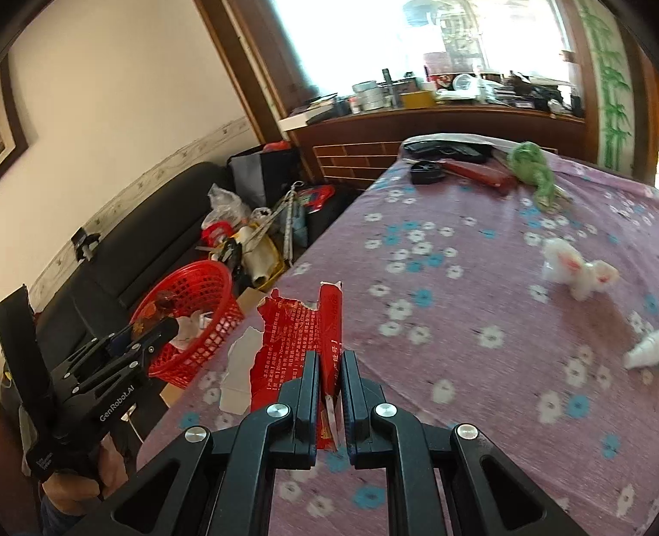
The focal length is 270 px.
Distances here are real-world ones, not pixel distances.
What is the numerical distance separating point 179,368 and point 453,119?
2.845 ft

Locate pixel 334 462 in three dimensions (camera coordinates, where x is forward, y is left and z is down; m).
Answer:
(0.160, -0.004, 0.145)

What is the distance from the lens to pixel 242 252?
2.830 ft

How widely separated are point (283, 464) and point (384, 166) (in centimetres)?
99.1

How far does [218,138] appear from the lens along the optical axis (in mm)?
1341

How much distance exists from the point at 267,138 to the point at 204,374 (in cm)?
137.1

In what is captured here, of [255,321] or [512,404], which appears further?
[255,321]

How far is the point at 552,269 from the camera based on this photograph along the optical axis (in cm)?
20.2

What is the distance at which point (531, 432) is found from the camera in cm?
12.2

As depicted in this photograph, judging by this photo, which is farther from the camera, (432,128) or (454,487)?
(432,128)

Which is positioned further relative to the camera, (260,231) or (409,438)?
(260,231)

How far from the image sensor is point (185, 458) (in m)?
0.05

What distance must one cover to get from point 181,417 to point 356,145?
999 millimetres

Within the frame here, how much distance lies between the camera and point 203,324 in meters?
0.40

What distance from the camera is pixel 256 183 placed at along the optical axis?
3.625 feet

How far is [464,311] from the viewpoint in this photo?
22.6cm

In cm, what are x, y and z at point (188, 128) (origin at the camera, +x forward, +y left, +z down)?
(118.6, 78.3, -80.5)

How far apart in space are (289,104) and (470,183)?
1.04 m

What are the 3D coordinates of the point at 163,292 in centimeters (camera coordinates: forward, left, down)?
(20.1, 14.7, 1.9)

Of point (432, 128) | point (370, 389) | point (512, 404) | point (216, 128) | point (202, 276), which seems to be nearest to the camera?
point (370, 389)

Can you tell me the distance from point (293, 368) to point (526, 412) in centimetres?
17.6

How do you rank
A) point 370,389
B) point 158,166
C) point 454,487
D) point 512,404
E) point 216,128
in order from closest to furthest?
point 454,487 → point 370,389 → point 512,404 → point 158,166 → point 216,128

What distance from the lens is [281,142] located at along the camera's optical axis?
1.16 meters
